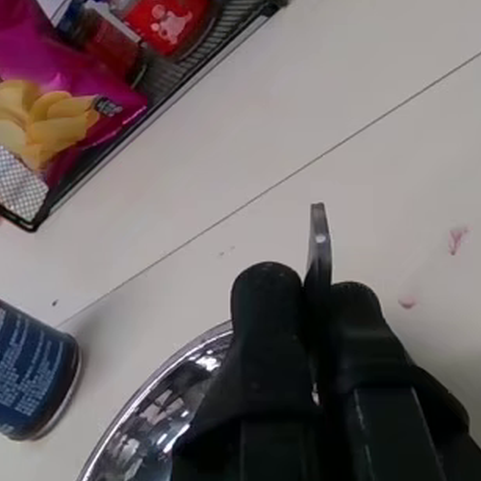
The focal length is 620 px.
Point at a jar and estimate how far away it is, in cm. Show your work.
Position in the image: (88, 32)
Opposite edges: (60, 8), (142, 74)
Size in the image = √((142 − 60)² + (74 − 8)²) = 105 px
Physical size ≈ 8.4 cm
Depth = focal length × physical size / size in the image = 620 × 8.4 / 105 = 49.6 cm
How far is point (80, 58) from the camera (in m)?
0.464
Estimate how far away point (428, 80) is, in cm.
22.7
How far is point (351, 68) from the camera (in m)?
0.276
